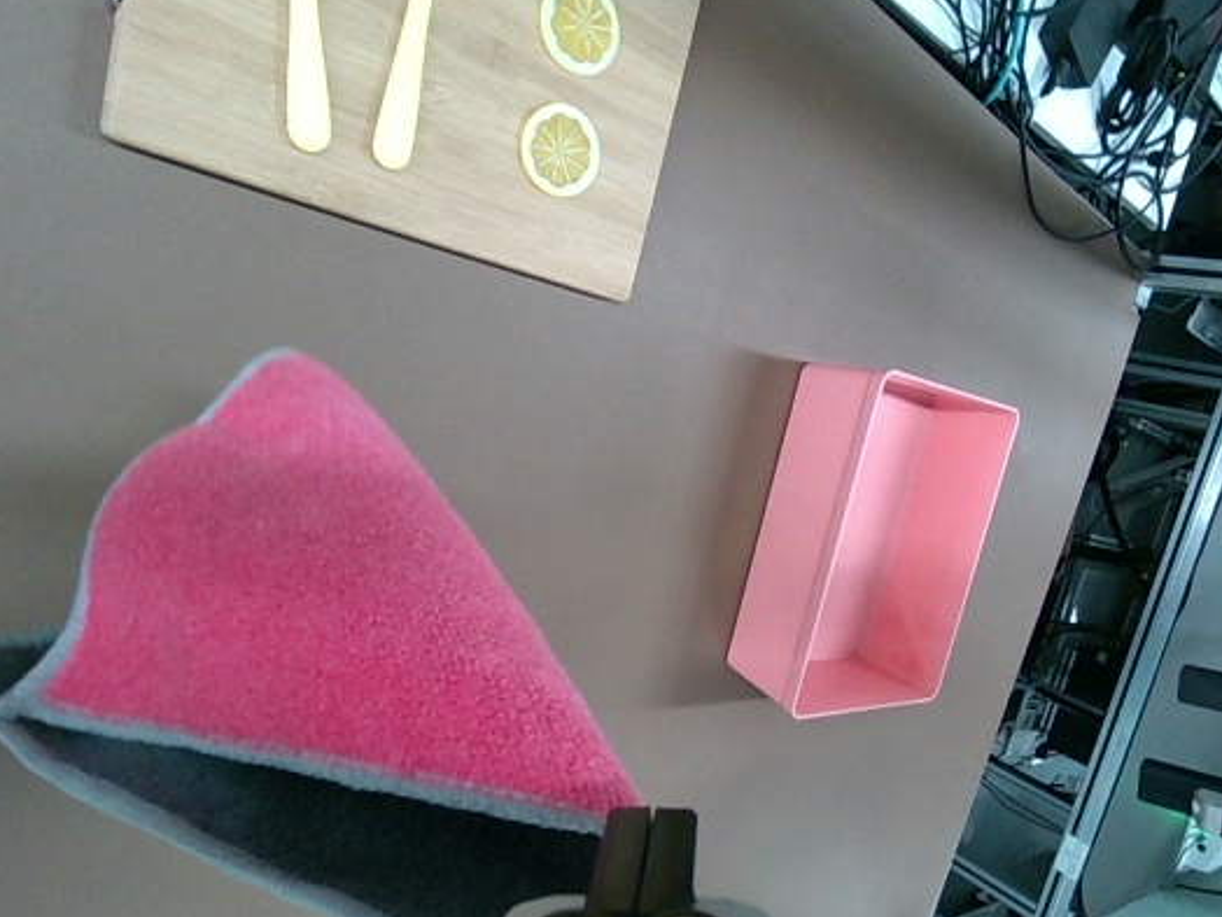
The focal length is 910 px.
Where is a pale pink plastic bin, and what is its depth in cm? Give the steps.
Location: (894, 458)
Opposite edges: (819, 714), (915, 380)
Size in pixels = sqrt((915 - 819)^2 + (714 - 380)^2) = 348 px
Physical size: about 35.5 cm
Depth = focal length * physical size / size in pixels = 910 * 35.5 / 348 = 92.8 cm
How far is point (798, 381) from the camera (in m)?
0.853
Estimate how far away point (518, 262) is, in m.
0.624
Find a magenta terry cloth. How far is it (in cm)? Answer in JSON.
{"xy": [292, 605], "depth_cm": 20.2}
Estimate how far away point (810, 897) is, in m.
1.138
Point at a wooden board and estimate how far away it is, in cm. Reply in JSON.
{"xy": [194, 96], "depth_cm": 46.8}
